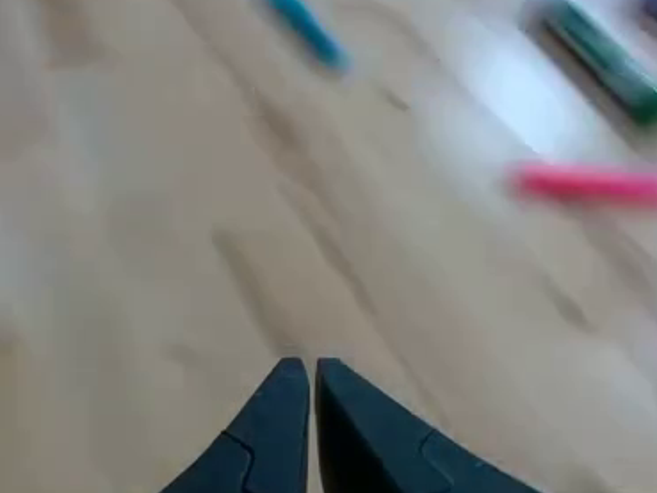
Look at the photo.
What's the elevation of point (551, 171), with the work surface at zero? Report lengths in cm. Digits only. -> 0.0
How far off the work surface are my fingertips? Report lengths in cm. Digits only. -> 10.7
